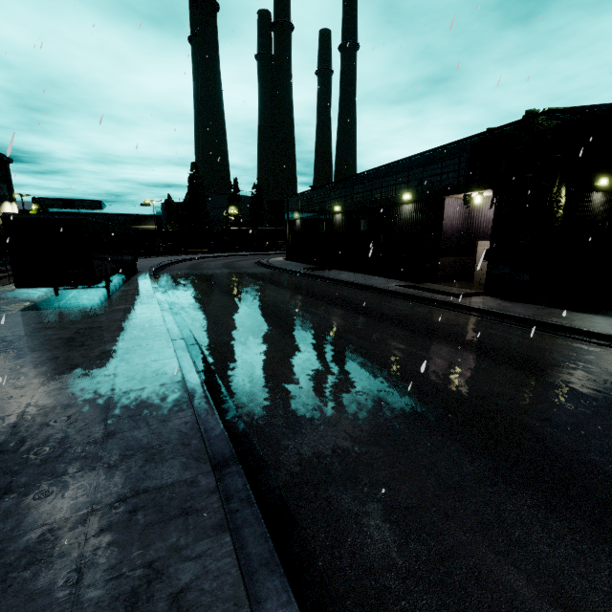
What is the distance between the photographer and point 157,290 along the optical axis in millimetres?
16938

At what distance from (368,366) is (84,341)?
7.81 m

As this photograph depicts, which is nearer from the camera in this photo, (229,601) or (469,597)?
(229,601)

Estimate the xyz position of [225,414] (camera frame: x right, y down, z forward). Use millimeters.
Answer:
(-1419, 1906, 5375)

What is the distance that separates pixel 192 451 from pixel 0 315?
15.1 meters

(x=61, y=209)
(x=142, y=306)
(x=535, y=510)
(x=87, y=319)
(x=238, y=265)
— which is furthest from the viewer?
(x=61, y=209)

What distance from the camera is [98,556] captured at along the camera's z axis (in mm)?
2785

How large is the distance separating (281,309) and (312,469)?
32.2 feet

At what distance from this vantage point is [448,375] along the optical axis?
7102 mm

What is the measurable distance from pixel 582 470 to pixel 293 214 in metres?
36.5

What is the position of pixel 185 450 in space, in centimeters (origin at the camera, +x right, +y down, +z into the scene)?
(-165, 197, 417)

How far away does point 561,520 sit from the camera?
3.44 meters

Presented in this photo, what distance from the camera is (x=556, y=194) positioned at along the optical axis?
13.3 m

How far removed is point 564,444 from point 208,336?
891cm

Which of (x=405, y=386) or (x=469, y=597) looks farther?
(x=405, y=386)

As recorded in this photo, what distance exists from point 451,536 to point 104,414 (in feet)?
17.1

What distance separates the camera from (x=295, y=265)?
3312 cm

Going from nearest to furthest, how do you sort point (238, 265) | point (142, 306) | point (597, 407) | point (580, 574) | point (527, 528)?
point (580, 574)
point (527, 528)
point (597, 407)
point (142, 306)
point (238, 265)

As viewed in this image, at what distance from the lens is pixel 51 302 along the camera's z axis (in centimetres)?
1375

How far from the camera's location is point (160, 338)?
8.89m

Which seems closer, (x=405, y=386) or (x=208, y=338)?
(x=405, y=386)

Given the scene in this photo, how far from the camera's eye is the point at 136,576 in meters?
2.62

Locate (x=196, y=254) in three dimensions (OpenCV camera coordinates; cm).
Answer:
(-2010, -939, 5619)
